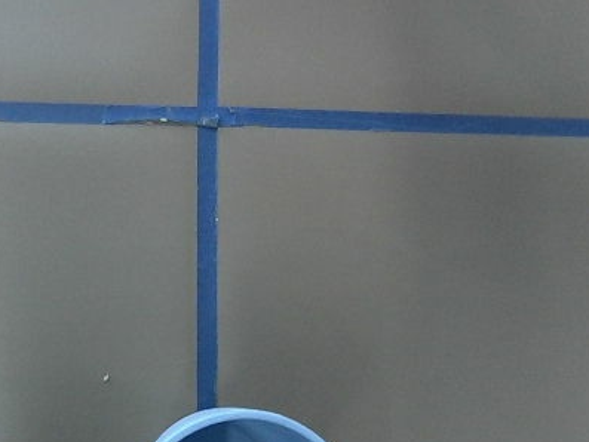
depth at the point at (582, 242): 36.9 cm
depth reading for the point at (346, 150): 35.2 cm
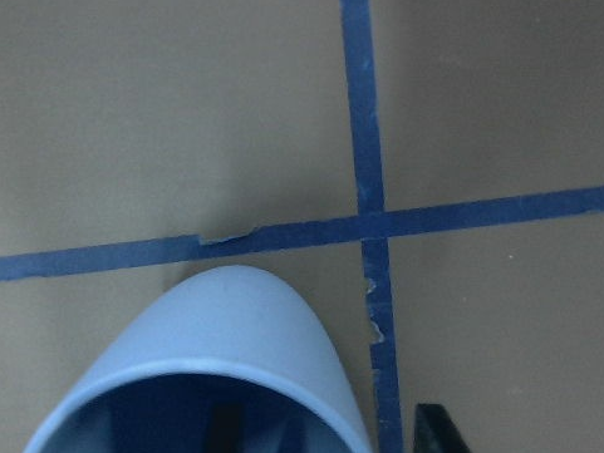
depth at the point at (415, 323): 22.5 cm
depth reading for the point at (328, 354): 17.8 cm
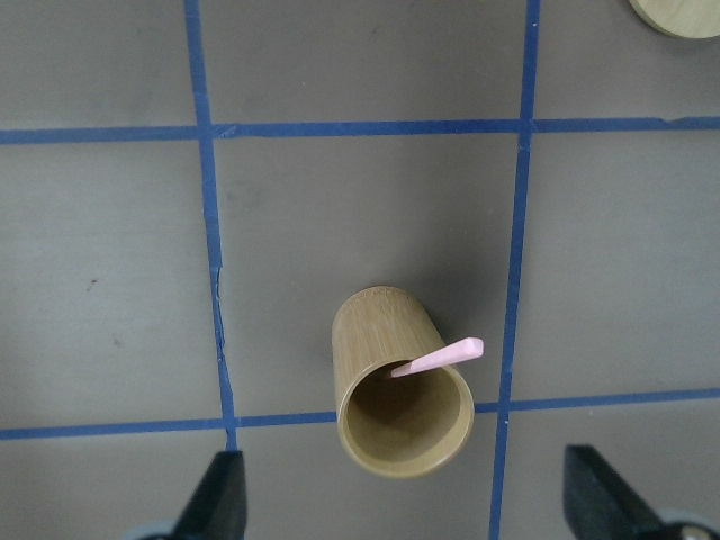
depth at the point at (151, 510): 46.2 cm
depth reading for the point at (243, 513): 14.4 cm
